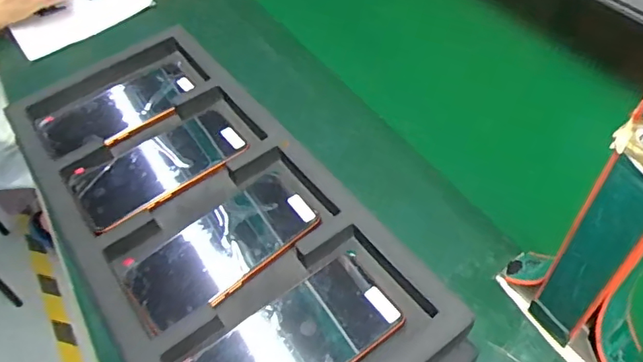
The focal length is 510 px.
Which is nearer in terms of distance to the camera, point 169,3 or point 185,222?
point 185,222

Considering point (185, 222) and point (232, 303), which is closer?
point (232, 303)

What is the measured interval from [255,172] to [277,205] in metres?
0.048

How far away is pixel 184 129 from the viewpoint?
0.556 meters

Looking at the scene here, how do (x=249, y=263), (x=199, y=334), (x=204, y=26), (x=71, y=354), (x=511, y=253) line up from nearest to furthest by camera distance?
(x=199, y=334) < (x=249, y=263) < (x=511, y=253) < (x=204, y=26) < (x=71, y=354)

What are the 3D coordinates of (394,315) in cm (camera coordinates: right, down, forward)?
(5.5, 10.2, 39.0)

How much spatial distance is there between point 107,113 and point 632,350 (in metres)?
0.557

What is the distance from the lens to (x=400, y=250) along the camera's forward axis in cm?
41.3

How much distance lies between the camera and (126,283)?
0.423 metres

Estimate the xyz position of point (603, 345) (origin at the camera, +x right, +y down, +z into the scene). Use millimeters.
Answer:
(223, 130, 407)

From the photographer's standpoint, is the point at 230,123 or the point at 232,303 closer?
the point at 232,303

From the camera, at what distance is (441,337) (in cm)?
36.1

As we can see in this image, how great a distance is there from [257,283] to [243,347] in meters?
0.059

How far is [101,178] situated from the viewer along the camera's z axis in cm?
51.4

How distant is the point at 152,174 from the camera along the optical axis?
1.650 ft

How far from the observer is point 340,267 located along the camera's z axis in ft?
1.377

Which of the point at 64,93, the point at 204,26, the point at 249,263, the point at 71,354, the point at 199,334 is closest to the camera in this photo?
the point at 199,334

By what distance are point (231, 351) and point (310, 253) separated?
9.9 cm

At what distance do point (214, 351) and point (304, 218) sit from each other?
134 mm

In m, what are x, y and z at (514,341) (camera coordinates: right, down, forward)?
(0.169, 0.140, 0.450)

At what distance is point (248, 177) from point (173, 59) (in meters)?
0.219

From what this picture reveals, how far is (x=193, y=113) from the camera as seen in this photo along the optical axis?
1.852 feet

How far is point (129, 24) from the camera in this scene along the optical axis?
0.856 metres
